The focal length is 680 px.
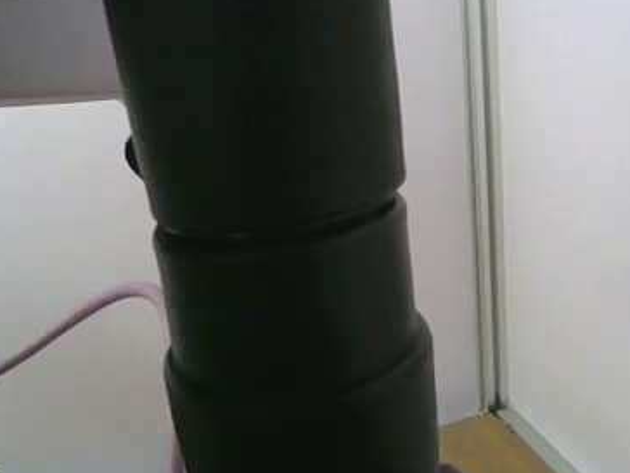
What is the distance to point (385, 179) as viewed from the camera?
0.06 m

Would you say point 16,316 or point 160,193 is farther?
point 16,316

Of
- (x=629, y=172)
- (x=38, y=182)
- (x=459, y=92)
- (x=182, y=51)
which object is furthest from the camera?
(x=459, y=92)

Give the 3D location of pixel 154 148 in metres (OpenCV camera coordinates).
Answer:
(-0.014, -0.008, 0.062)

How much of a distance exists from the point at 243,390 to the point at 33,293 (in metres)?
0.73

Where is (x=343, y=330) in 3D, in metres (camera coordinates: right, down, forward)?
(0.003, 0.009, 0.062)

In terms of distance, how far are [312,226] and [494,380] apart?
34.07 inches

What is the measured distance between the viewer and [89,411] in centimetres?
77.1

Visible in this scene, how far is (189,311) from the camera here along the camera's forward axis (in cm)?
6.5

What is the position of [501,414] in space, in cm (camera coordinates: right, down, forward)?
(23.7, 22.7, 84.7)

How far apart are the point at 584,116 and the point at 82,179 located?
1.625 ft

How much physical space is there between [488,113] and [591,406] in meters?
0.34

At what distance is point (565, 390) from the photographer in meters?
0.72

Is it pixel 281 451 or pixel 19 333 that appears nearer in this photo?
pixel 281 451

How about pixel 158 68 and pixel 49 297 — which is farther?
pixel 49 297

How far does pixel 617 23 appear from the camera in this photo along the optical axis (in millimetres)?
542

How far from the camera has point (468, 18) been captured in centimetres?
74.7

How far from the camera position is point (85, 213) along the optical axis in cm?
71.8

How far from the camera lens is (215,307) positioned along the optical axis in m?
0.06

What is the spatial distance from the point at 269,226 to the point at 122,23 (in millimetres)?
22

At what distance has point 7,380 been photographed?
74.3 centimetres

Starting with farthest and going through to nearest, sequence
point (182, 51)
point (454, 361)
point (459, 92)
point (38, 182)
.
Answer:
1. point (454, 361)
2. point (459, 92)
3. point (38, 182)
4. point (182, 51)

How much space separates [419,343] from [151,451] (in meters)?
0.80
